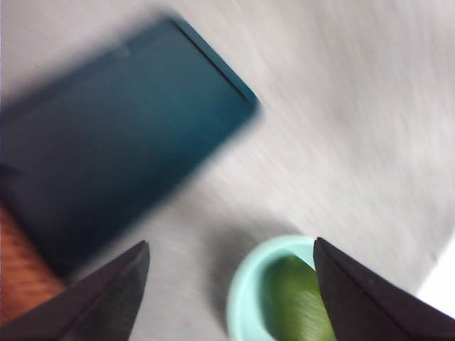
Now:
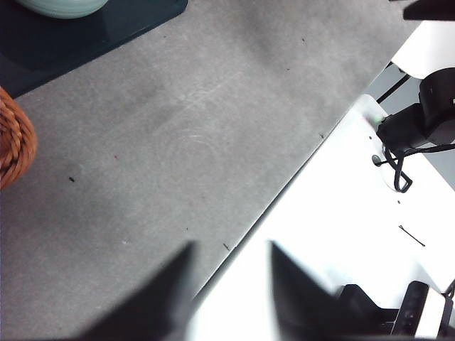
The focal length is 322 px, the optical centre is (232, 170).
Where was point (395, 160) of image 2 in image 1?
out of view
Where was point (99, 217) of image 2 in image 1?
out of view
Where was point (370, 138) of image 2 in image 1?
out of view
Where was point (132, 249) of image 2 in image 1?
out of view
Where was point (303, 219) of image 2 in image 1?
out of view
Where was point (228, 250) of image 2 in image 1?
out of view
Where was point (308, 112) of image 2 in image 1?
[413, 226]
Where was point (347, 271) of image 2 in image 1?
out of view
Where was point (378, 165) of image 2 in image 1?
out of view
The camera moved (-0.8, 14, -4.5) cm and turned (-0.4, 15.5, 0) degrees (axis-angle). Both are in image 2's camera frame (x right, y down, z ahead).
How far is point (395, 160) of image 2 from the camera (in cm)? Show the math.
In image 1: out of view, so can't triangulate
Depth ≈ 48.9 cm
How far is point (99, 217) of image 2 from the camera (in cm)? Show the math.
In image 1: out of view, so can't triangulate
Depth ≈ 28.0 cm
